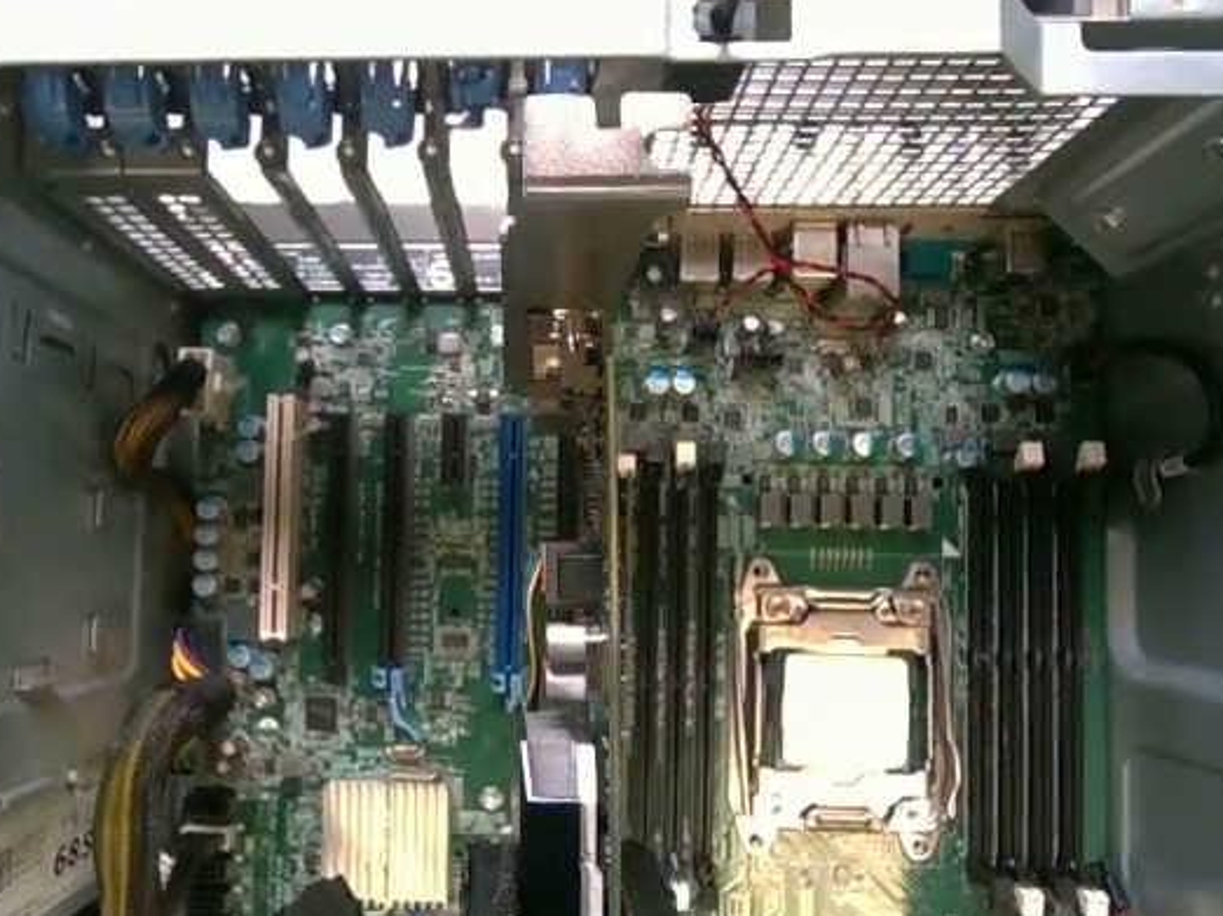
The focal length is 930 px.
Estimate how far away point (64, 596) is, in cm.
26.2
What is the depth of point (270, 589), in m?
0.321
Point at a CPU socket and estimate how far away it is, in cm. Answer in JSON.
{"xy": [846, 748], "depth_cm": 31.4}
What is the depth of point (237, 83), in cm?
21.6
